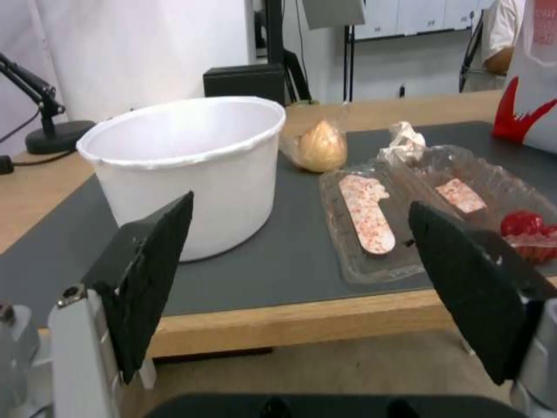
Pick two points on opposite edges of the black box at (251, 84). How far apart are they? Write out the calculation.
Actual size ≈ 19.7 cm
Edges: (203, 84), (284, 84)
Size in pixels = 284 − 203 = 81 px
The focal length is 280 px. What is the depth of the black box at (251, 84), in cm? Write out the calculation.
Distance = focal length × actual size ÷ size in pixels = 280 × 19.7 ÷ 81 = 68.1 cm
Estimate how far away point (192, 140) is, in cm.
42.7
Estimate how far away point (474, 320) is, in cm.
8.9
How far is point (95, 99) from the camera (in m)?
0.82
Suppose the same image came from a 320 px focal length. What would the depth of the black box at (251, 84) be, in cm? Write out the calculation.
Distance = focal length × actual size ÷ size in pixels = 320 × 19.7 ÷ 81 = 77.8 cm
